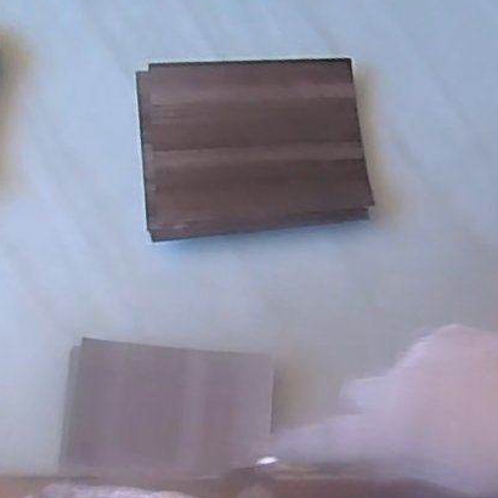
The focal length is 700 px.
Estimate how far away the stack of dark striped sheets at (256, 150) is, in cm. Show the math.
Endpoints: (141, 150), (364, 150)
Actual size ~ 15.4 cm
Size in the image = 364 - 141 = 223 px
Depth = focal length * actual size / size in the image = 700 * 15.4 / 223 = 48.3 cm
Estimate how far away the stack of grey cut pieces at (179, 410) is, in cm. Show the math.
Endpoints: (64, 407), (273, 407)
Actual size ~ 12.7 cm
Size in the image = 273 - 64 = 209 px
Depth = focal length * actual size / size in the image = 700 * 12.7 / 209 = 42.5 cm
